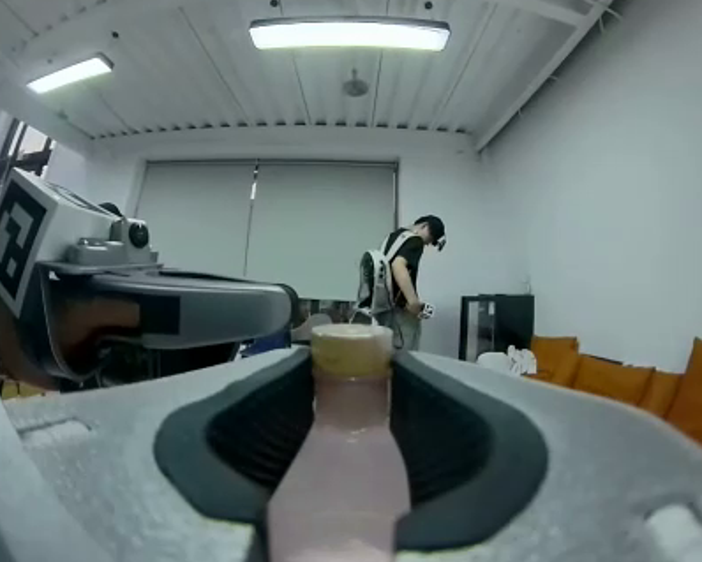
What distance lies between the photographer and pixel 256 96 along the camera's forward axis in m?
2.278

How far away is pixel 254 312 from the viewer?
0.127 meters

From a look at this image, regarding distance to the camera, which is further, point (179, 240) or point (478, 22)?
point (179, 240)

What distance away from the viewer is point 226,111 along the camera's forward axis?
2.542 meters

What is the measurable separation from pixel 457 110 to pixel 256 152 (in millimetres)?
2461

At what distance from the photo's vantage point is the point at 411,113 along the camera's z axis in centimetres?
253.7

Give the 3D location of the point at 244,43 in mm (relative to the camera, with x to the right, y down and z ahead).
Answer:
(-894, -1921, 1542)

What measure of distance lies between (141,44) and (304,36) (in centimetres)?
169.9

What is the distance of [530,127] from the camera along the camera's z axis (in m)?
2.016

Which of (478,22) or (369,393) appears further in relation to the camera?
(478,22)

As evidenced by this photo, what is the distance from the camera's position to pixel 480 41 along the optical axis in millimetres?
1441

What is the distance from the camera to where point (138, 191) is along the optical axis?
3136 mm

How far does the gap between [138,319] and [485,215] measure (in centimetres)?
337.1

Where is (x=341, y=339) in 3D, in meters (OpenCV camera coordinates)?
(-0.004, 0.022, 0.103)

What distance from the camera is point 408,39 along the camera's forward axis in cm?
117.8

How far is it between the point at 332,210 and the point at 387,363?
124.78 inches

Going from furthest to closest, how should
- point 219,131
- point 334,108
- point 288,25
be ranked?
1. point 219,131
2. point 334,108
3. point 288,25

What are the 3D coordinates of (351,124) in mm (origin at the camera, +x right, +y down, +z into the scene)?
(20, -1870, 2820)

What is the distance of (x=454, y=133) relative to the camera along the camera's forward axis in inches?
112.63

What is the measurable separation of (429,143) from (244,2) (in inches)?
97.32

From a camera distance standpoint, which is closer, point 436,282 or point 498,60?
point 498,60

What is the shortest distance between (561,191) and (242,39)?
2940 millimetres

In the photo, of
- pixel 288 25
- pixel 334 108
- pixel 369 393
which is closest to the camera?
pixel 369 393
